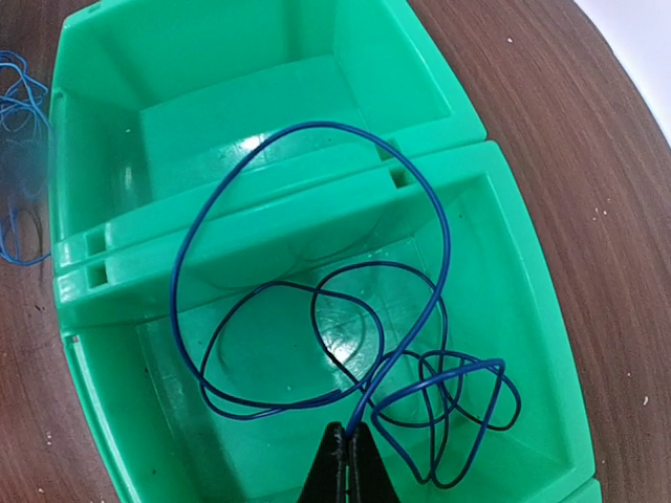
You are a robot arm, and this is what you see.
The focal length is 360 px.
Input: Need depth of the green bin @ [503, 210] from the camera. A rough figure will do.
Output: about 9 cm
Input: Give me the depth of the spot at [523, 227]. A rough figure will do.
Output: about 9 cm
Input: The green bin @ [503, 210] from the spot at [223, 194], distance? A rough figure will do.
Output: about 8 cm
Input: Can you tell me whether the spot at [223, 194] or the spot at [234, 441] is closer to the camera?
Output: the spot at [223, 194]
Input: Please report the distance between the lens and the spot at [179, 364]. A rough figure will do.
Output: about 15 cm
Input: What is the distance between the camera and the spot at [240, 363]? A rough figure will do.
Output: about 15 cm
